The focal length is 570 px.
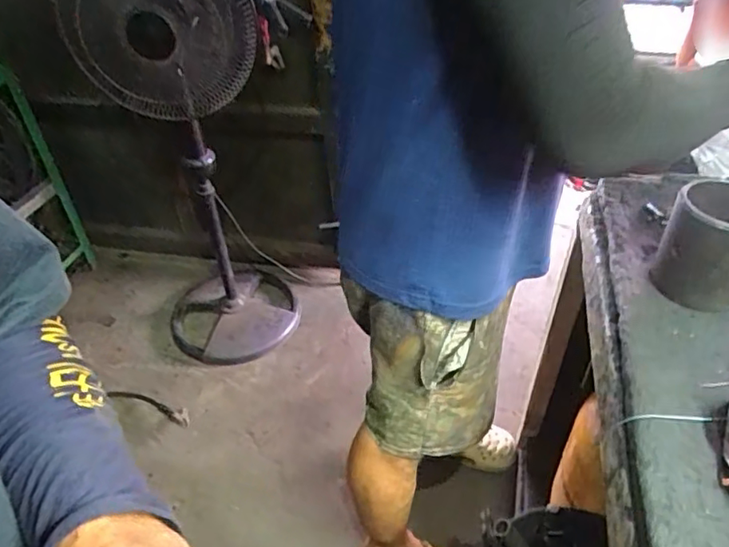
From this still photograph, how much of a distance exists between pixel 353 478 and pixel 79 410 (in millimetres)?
788

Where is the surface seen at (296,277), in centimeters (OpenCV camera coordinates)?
(-24.3, 1.3, 204.1)

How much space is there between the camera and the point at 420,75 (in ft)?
2.410

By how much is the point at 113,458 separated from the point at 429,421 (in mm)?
654

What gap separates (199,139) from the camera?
60.86 inches

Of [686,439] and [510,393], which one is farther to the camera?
[510,393]

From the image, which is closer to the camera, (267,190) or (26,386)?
(26,386)

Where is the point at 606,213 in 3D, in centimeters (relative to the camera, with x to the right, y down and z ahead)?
(39.3, -9.8, 91.2)

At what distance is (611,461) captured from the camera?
624mm

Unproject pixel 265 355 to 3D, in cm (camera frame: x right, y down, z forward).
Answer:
(-31.3, 25.8, 181.3)

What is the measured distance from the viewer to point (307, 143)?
1.751m

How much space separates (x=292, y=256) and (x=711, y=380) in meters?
1.546

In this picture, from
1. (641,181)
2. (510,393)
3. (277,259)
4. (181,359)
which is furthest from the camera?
(277,259)

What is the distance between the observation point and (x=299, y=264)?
203.2 cm

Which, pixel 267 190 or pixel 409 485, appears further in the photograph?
pixel 267 190

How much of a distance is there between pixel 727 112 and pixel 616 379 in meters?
0.320

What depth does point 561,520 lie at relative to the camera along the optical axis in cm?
93.0

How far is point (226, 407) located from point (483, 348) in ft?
3.827

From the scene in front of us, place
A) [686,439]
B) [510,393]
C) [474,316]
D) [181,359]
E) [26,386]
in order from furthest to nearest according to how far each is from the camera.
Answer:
[181,359] > [510,393] > [474,316] > [686,439] > [26,386]

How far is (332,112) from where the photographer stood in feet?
5.268

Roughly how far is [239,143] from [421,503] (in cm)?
119.3

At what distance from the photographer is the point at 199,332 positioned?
1894 millimetres

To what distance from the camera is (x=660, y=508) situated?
0.526 meters
